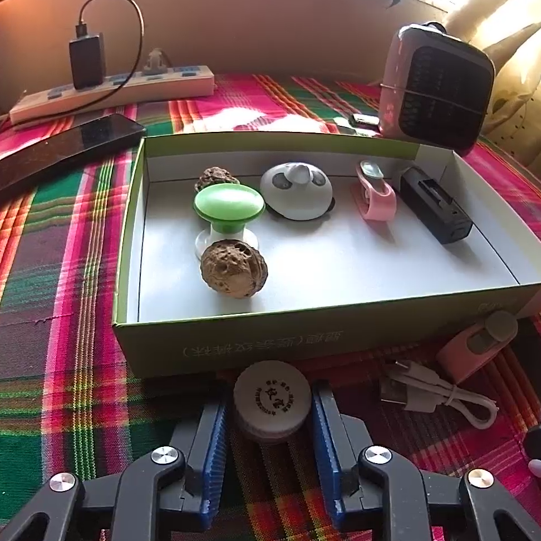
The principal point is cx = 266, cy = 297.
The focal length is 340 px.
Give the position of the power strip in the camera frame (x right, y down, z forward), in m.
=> (-0.112, -0.248, 0.330)
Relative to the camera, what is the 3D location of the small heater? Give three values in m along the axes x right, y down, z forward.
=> (0.163, -0.203, 0.251)
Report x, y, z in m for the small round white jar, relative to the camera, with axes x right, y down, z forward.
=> (0.001, 0.036, 0.108)
